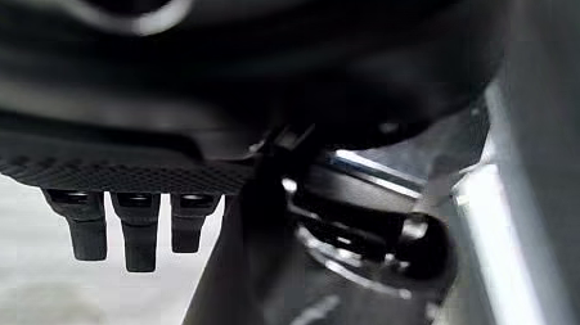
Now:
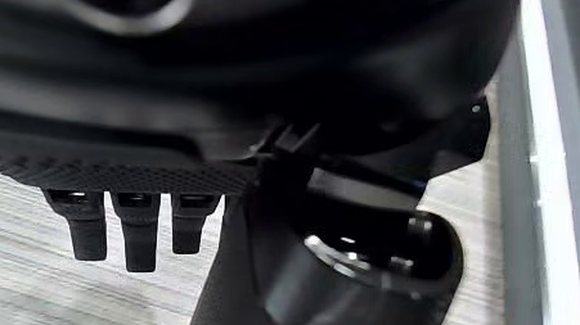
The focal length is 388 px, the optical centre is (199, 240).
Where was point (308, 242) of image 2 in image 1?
moved
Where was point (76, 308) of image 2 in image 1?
hidden
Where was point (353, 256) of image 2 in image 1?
moved
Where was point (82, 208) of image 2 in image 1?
on the gripper
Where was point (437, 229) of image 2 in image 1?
on the gripper
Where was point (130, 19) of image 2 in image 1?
on the gripper
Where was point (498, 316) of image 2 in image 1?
hidden
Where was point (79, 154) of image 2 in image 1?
on the gripper
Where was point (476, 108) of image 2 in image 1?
on the gripper
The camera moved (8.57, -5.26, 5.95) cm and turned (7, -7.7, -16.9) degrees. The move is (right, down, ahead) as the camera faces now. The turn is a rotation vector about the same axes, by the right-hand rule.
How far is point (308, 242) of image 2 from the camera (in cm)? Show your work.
In image 1: it moved, so can't triangulate
Depth ≈ 8.2 cm
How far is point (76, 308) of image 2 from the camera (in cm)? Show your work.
In image 1: hidden, so can't triangulate
Depth ≈ 59.1 cm
